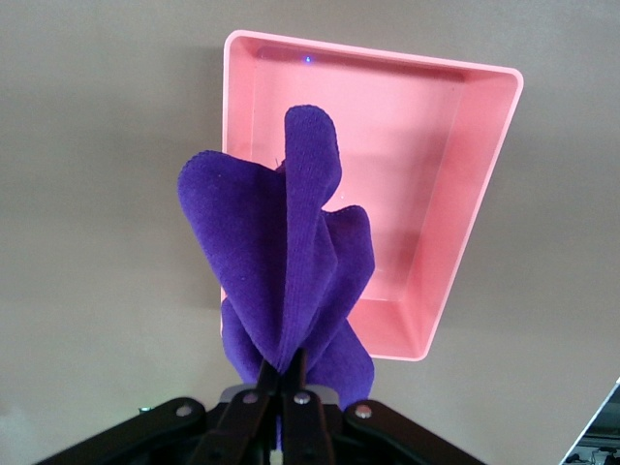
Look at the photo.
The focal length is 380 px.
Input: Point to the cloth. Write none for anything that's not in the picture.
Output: [281, 272]
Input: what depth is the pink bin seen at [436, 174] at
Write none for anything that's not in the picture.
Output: 434 mm
